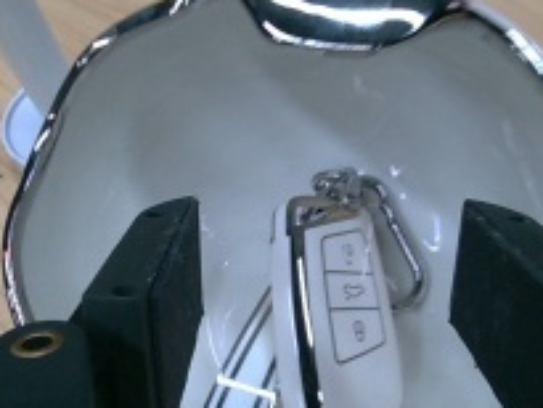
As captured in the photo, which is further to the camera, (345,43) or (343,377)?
(343,377)

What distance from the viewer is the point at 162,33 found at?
0.140m

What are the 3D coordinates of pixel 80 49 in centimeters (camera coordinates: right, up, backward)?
(-9.4, 7.6, -28.9)

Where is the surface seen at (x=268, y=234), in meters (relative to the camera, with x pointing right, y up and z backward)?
(-0.001, -0.009, -0.178)

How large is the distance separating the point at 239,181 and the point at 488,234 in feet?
0.339

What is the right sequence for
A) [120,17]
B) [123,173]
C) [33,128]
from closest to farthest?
1. [123,173]
2. [33,128]
3. [120,17]

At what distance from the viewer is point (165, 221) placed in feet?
0.315

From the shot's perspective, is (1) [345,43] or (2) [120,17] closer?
(1) [345,43]

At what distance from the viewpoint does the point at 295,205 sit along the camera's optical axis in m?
0.160

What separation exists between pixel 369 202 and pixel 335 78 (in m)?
0.040

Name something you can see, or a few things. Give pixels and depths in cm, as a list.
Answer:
- chrome-rimmed dish [120,67]: 14.3 cm

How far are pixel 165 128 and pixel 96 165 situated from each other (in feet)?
0.078

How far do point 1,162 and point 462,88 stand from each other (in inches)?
7.93

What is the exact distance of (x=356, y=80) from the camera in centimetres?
16.1

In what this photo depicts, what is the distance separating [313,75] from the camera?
0.166 meters

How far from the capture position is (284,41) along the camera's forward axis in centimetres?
11.5

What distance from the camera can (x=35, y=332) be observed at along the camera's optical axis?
70mm

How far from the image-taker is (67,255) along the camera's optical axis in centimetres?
14.6
